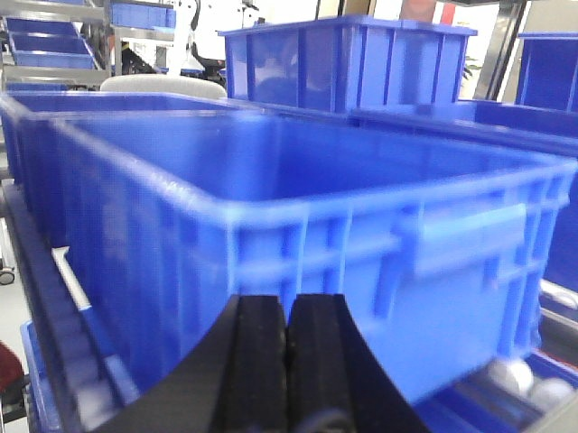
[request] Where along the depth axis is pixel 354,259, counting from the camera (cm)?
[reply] 23.3 centimeters.
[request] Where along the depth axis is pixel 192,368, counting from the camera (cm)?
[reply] 8.4 centimeters.
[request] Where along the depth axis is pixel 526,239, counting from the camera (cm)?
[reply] 32.9 centimeters.
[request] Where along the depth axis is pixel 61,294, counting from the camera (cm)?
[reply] 45.7 centimeters.
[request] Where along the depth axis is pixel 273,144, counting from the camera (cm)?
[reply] 66.1 centimeters.
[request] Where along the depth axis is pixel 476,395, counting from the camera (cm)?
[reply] 38.3 centimeters.
